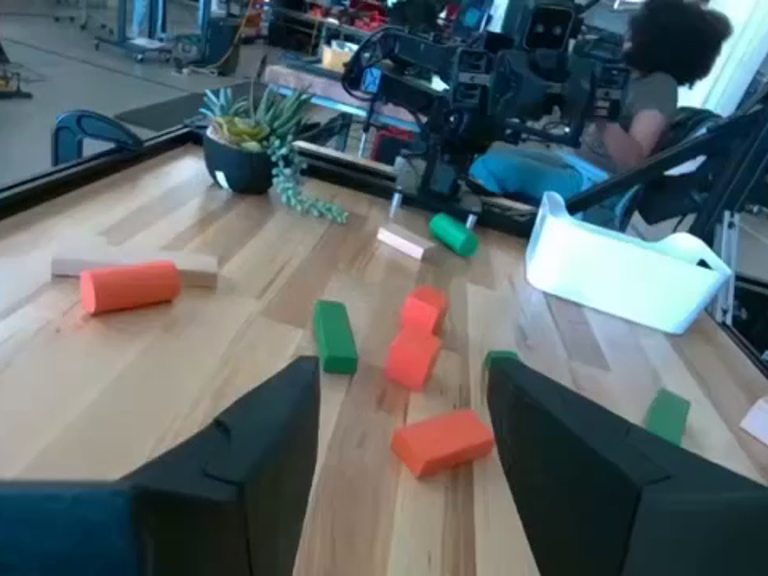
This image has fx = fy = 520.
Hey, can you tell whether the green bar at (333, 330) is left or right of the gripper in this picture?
left

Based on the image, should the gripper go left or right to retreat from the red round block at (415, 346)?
left

